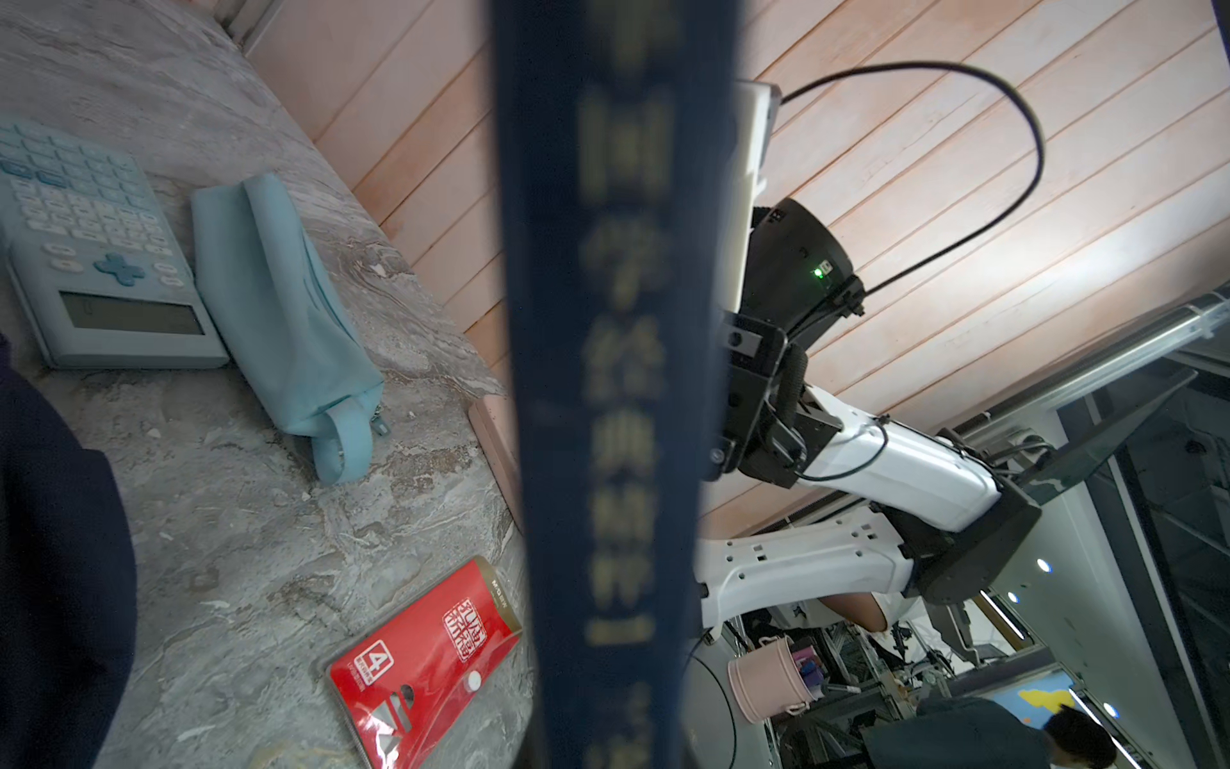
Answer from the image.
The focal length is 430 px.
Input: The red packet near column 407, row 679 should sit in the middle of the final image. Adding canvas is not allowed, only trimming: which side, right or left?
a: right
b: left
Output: a
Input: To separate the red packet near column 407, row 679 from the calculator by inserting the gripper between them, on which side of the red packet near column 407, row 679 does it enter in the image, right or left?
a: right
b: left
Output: b
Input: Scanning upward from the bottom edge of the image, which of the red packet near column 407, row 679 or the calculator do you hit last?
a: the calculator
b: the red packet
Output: a
